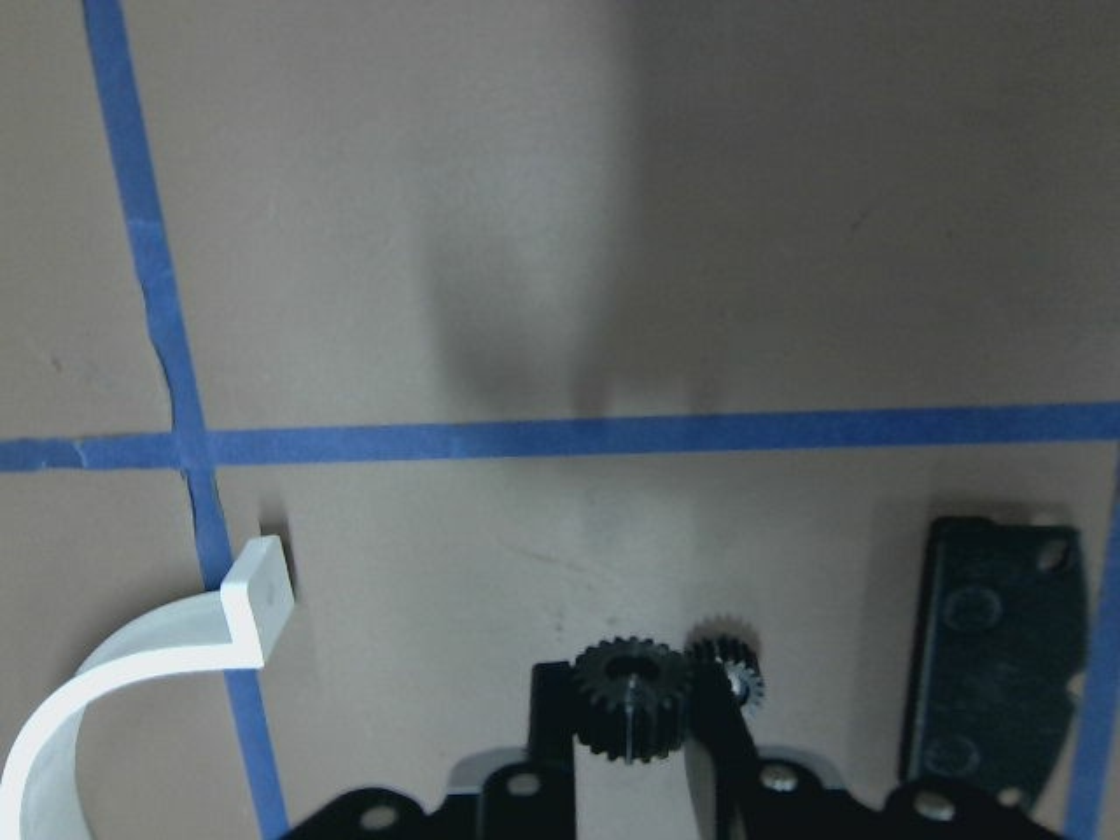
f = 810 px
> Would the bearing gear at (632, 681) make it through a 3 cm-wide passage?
yes
